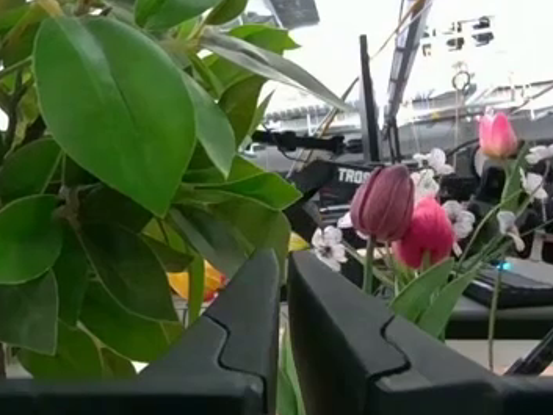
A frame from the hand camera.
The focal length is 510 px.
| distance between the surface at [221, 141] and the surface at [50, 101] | 4 cm |
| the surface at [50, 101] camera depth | 8 cm |
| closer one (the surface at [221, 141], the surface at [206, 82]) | the surface at [221, 141] |
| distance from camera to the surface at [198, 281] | 17 cm |
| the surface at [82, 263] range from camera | 12 cm |
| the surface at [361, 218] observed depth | 32 cm |
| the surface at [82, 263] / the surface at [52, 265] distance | 1 cm |
